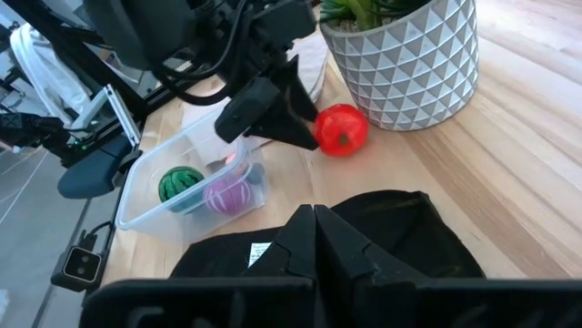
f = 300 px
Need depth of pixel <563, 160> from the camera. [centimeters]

approx. 23 centimeters

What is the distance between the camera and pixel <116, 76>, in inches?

approx. 26 inches

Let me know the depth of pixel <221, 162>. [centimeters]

approx. 43 centimeters

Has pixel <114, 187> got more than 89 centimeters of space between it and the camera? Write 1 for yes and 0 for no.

1

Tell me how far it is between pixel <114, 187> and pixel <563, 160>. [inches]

approx. 60 inches

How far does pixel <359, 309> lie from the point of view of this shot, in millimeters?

approx. 60 millimeters

